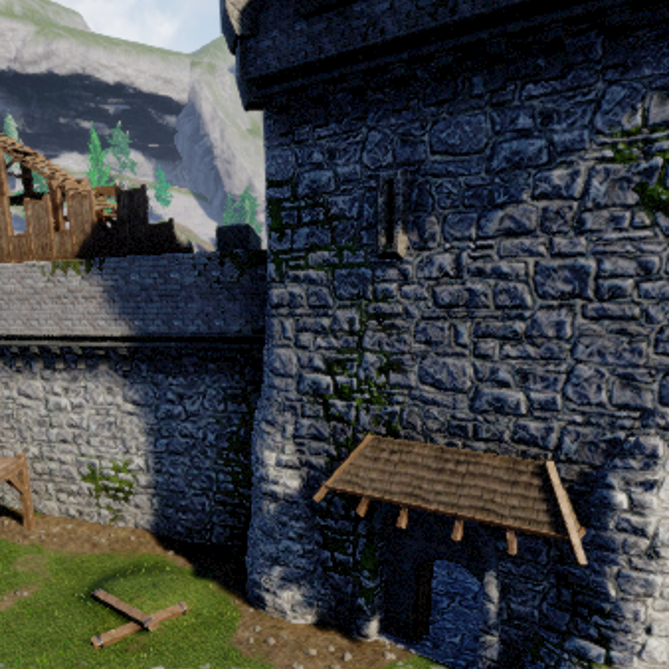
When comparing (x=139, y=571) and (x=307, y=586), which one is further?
(x=139, y=571)

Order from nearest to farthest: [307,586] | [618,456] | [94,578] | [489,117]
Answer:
[618,456]
[489,117]
[307,586]
[94,578]

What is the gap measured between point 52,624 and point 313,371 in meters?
10.7

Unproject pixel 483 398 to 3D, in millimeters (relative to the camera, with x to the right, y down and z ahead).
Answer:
(3198, 1531, 14778)

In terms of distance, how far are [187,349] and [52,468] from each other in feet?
26.5

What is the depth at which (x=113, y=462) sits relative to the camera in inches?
881

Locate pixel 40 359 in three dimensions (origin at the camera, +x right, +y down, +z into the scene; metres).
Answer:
(-11.07, 0.87, 22.61)

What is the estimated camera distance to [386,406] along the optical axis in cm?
1599

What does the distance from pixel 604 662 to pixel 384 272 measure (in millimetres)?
9636

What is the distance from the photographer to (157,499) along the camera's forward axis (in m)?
22.0

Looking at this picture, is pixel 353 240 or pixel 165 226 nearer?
pixel 353 240

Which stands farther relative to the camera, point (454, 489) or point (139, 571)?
point (139, 571)

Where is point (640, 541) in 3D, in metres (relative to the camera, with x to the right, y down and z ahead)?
(5.84, 4.11, 12.98)

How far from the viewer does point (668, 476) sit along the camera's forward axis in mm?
13003

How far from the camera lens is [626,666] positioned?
42.9 feet

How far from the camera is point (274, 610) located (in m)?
17.6

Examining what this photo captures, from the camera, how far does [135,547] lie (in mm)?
21432

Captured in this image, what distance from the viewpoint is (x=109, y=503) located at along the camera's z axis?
891 inches

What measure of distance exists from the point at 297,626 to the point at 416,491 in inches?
231

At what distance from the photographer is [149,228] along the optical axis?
2110 cm

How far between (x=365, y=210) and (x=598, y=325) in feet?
18.6

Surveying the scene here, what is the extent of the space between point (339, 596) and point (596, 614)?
6607 mm

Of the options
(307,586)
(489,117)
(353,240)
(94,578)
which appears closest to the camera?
(489,117)
